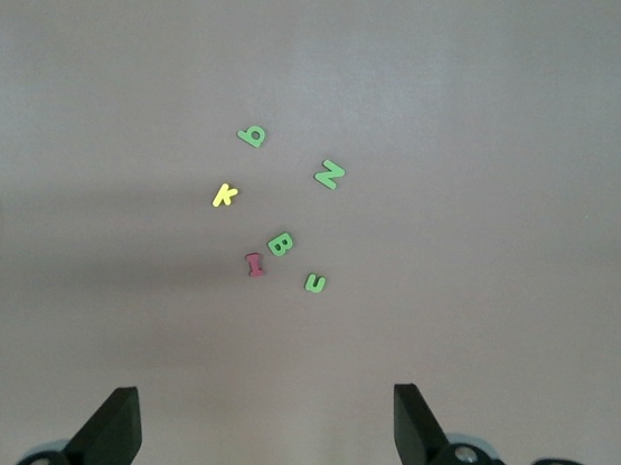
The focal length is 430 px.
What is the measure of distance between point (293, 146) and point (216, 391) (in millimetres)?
382

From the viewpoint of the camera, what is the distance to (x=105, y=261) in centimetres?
59.6

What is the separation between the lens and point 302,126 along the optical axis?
578 millimetres

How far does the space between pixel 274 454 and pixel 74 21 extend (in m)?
0.677

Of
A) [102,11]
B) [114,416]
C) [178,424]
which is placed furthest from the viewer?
[178,424]

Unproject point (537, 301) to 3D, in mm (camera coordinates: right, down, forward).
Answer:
(337, 102, 648)

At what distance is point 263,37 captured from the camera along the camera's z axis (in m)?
0.550

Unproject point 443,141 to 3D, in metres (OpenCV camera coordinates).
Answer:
(0.181, -0.124, 0.594)

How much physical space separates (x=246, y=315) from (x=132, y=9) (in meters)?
0.432

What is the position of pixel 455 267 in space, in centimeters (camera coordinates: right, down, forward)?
(21.0, 5.1, 63.1)

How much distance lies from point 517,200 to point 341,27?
33.8 cm

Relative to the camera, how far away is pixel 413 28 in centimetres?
56.0

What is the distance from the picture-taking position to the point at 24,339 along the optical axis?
609mm

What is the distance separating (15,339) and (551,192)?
79.5cm

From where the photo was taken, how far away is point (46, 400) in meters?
0.631

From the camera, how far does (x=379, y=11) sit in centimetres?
55.3

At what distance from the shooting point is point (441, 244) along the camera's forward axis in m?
0.623

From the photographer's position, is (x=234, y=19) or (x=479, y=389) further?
(x=479, y=389)

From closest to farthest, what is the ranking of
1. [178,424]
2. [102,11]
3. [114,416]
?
[114,416]
[102,11]
[178,424]

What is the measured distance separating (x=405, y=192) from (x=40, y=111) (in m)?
0.496

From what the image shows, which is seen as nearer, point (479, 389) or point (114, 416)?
point (114, 416)

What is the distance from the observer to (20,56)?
0.534 metres
